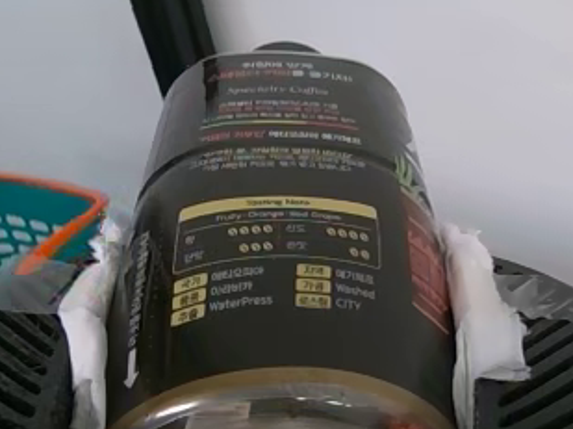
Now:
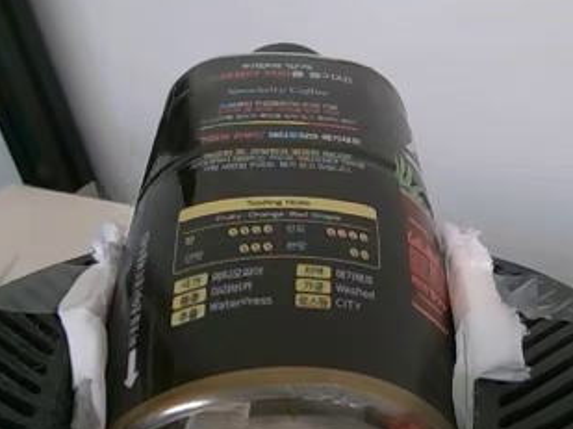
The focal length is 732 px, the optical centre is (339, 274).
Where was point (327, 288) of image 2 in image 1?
moved
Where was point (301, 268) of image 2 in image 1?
moved
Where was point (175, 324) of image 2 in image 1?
on the gripper
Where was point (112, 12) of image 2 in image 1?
hidden
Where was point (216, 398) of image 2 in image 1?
moved
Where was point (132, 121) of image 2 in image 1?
hidden
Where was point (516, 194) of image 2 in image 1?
out of view
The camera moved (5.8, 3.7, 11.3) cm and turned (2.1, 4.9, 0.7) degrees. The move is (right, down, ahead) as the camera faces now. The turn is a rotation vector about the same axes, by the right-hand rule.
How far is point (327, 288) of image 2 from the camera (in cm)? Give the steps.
Match in image 1: it moved, so can't triangulate
Estimated depth ≈ 9.8 cm
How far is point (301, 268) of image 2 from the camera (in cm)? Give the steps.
Match in image 1: it moved, so can't triangulate
Estimated depth ≈ 9.9 cm
